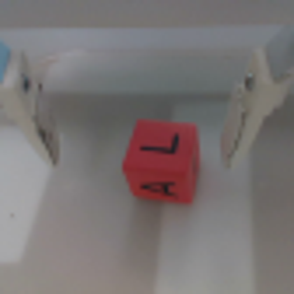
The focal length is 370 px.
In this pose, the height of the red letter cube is 0.039 m.
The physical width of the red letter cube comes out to 0.035 m.
